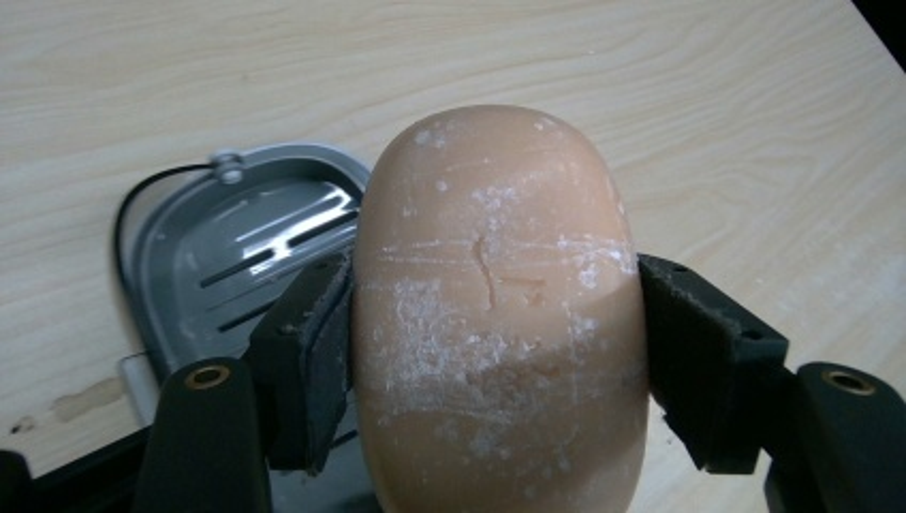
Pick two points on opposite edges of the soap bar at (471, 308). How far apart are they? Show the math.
Real size ≈ 5.1 cm
Opposite edges: (353, 308), (642, 308)
Apparent size = 642 − 353 = 289 px
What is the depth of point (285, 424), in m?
0.069
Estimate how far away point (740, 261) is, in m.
0.279
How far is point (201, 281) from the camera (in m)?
0.172
